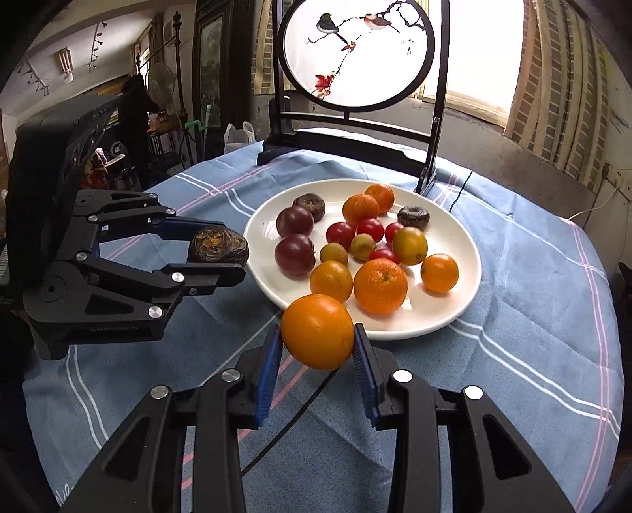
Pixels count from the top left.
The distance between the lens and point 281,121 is 47.6 cm.
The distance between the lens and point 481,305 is 21.1 cm.
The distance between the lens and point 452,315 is 16.6 cm.
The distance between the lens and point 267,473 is 11.6 cm.
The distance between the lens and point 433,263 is 20.7 cm.
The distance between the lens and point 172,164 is 222.9 cm.
